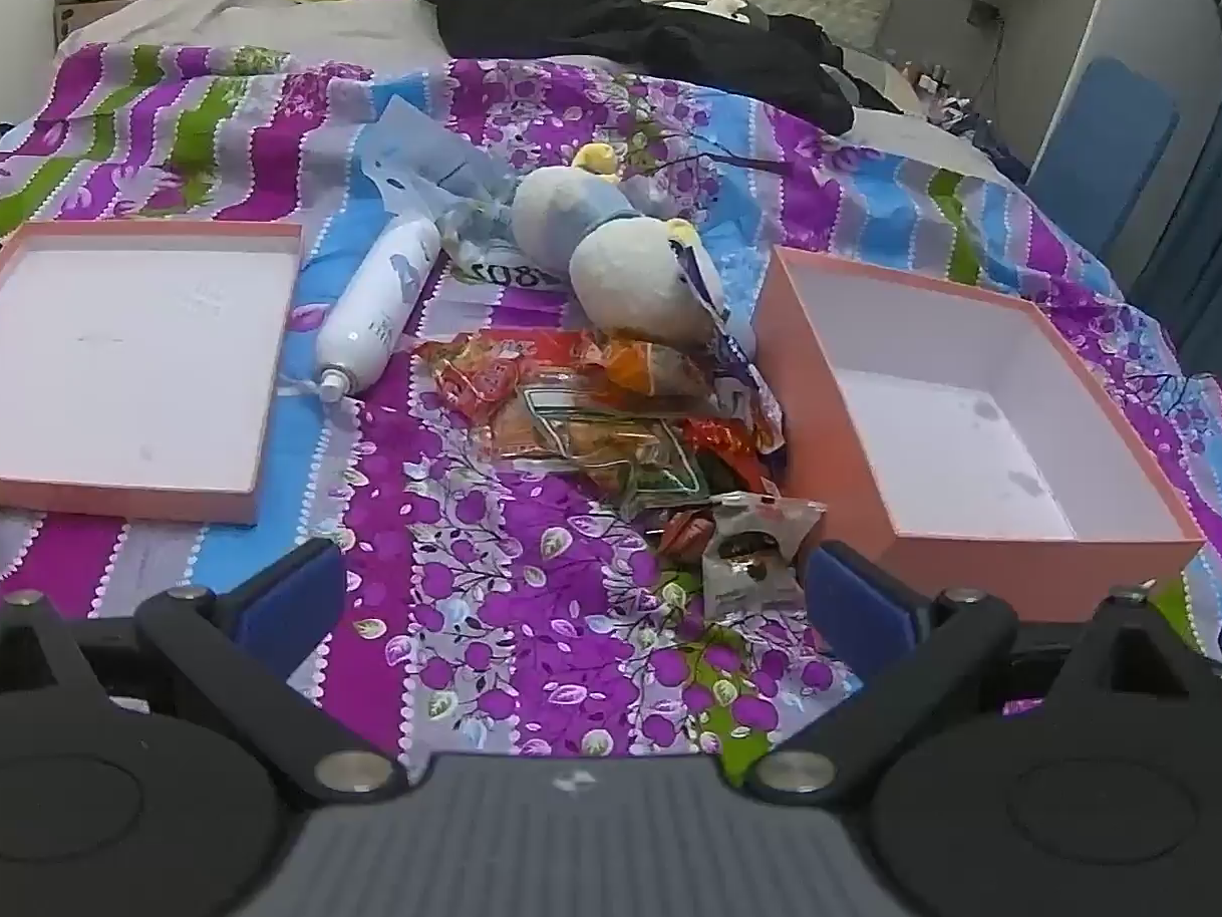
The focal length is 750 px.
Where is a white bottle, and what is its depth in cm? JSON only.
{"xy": [358, 335], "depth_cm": 54.7}
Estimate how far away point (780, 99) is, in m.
1.03
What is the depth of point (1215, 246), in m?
1.79
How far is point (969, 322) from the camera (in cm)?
68.8
